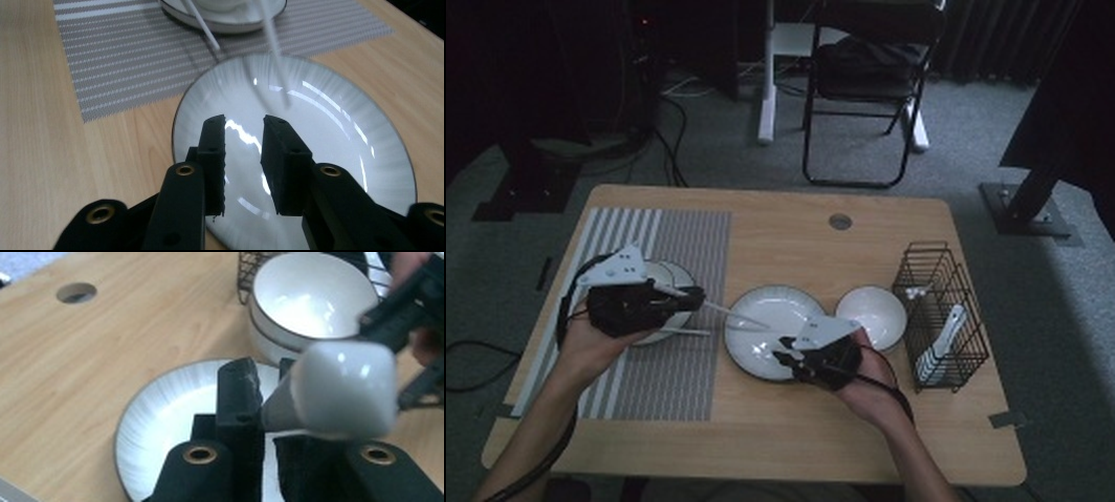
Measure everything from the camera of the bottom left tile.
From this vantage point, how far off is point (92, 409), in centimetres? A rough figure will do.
37 centimetres
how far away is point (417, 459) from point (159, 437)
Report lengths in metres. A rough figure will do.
0.22 metres
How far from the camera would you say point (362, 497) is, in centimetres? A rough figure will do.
6 centimetres
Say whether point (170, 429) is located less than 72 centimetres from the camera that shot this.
yes
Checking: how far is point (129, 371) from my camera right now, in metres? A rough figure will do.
0.41 metres
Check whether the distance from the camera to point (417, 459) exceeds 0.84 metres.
no
